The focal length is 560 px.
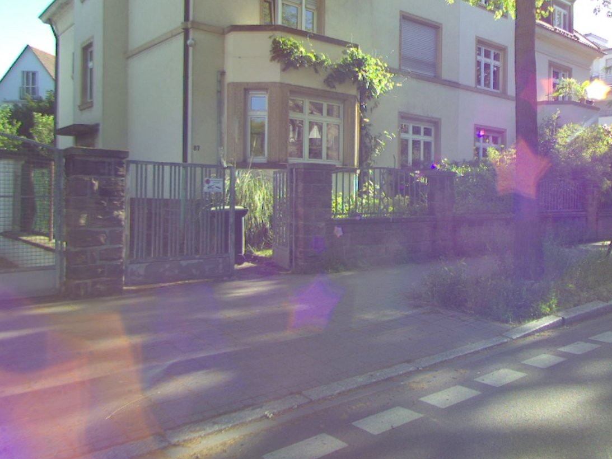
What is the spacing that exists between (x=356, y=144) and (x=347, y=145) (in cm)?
88

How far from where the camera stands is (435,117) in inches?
725

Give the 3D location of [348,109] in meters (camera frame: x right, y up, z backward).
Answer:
(1.15, 3.07, -14.57)

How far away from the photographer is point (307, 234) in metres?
9.36

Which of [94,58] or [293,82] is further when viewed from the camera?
[94,58]

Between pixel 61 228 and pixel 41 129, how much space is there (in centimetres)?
2129

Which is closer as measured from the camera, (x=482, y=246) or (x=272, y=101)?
(x=482, y=246)

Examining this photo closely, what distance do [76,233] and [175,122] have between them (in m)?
7.33

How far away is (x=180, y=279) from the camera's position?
8445 mm

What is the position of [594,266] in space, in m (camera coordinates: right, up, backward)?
(4.58, -0.57, -8.39)

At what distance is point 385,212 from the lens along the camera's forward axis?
11.5 m

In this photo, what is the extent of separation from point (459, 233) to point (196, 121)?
6.66 meters

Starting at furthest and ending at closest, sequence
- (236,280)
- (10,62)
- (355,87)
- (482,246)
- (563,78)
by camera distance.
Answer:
1. (10,62)
2. (563,78)
3. (355,87)
4. (482,246)
5. (236,280)

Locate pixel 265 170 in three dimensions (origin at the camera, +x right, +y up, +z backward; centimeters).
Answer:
(-95, 138, -1353)

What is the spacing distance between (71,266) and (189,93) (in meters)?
7.05

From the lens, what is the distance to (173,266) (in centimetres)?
826

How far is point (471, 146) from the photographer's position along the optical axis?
19.6m

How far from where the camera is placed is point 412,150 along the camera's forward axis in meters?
18.1

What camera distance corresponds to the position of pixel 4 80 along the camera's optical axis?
56.6 meters

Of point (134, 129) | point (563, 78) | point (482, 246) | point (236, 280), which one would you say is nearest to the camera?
point (236, 280)

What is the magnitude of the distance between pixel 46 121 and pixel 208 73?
15560mm

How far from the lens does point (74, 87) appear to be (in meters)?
18.7
